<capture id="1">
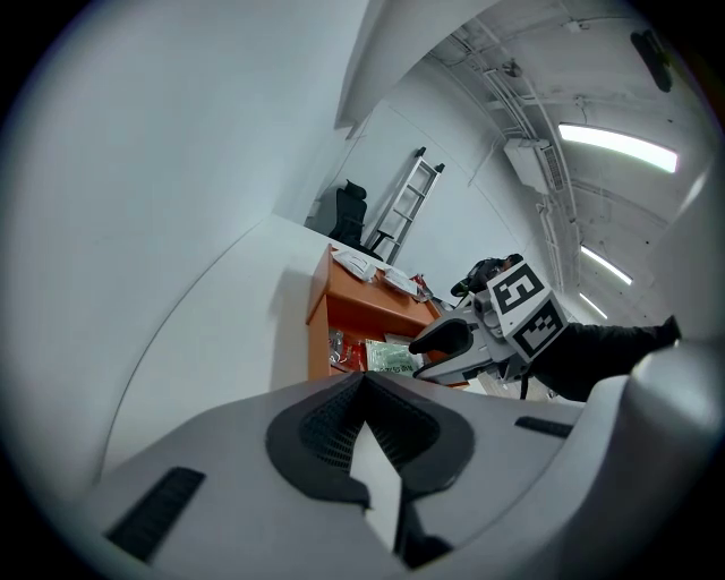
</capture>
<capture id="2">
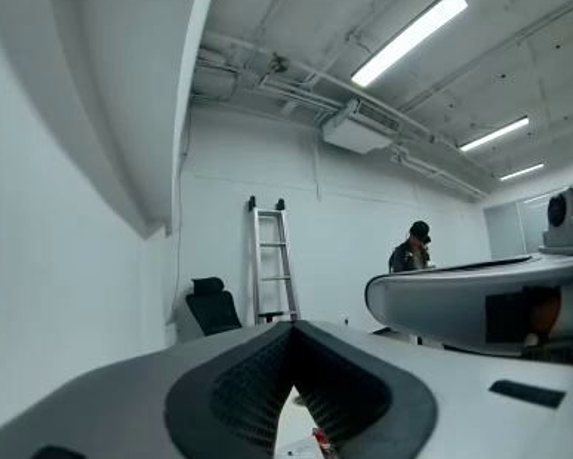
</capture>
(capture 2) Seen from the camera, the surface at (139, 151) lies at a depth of 0.572 metres.
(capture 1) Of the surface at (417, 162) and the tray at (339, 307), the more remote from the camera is the surface at (417, 162).
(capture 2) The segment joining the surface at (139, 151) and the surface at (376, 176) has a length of 4.003 metres.
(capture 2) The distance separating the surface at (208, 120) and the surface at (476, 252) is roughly 7.912 metres.
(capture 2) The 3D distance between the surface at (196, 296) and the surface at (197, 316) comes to 0.198 metres.
